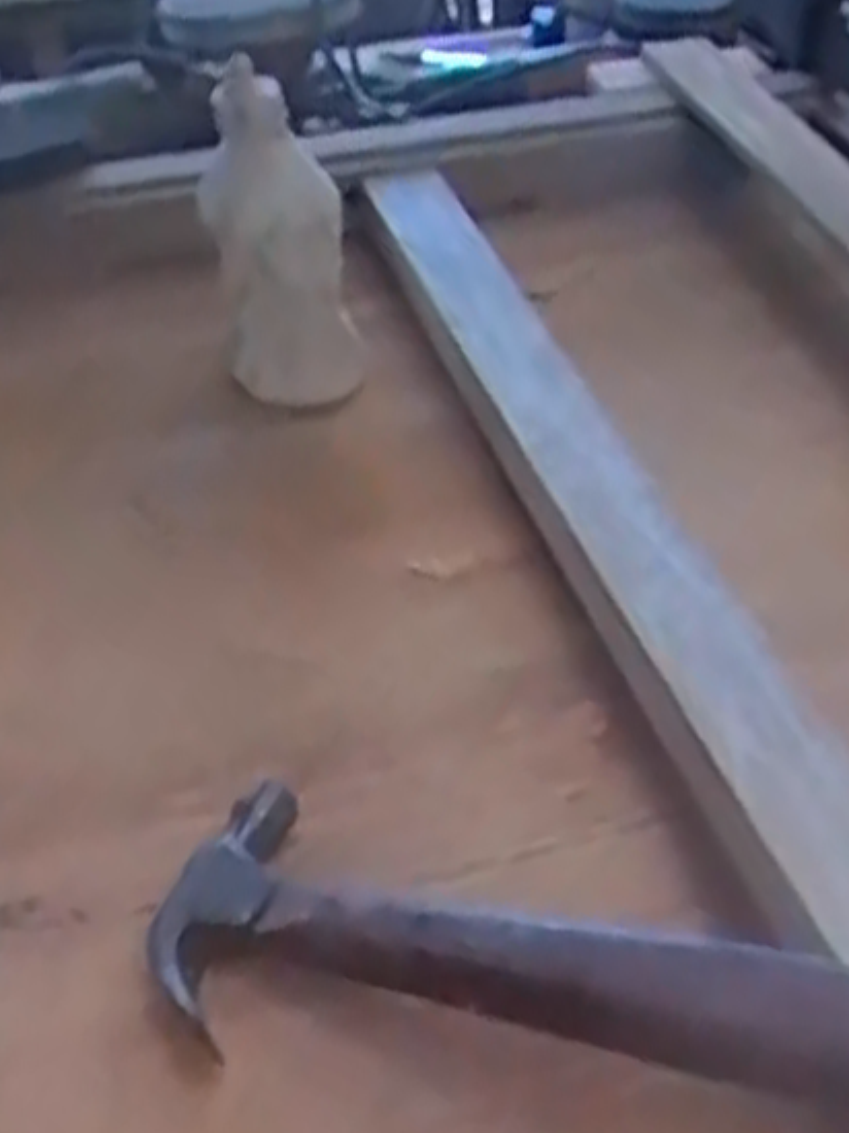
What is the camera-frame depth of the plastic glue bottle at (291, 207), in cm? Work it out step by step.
Edge pixels: (240, 51), (309, 408)
True size across the line of sight ≈ 17.8 cm
Size in pixels = √((309 − 240)² + (408 − 51)²) = 364 px
Focal length ≈ 1480 px
Depth = focal length × true size ÷ size in pixels = 1480 × 17.8 ÷ 364 = 72.4 cm
